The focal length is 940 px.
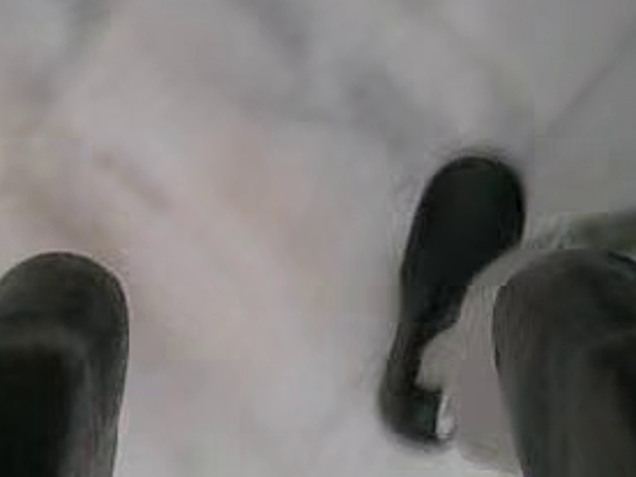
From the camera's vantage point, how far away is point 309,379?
0.616m

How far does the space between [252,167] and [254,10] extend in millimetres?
102

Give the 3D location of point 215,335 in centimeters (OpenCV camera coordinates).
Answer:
(-6.8, 6.4, 61.5)

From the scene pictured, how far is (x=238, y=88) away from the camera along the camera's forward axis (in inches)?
24.11

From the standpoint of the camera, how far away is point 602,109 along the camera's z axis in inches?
24.28

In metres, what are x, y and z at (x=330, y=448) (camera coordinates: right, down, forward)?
(0.008, 0.138, 0.617)

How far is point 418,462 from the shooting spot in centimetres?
62.0

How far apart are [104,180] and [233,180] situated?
85 millimetres

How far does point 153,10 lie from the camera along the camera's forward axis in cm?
61.0

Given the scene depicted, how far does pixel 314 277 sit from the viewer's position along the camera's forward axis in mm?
615

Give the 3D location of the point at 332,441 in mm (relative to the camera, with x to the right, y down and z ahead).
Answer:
(9, 133, 617)

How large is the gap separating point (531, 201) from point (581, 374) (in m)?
0.545

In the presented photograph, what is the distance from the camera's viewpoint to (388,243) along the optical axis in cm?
61.6

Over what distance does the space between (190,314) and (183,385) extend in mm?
48

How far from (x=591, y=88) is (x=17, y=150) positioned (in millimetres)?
375

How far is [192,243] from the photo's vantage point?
614 mm

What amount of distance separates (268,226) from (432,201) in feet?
0.349

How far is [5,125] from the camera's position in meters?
0.610
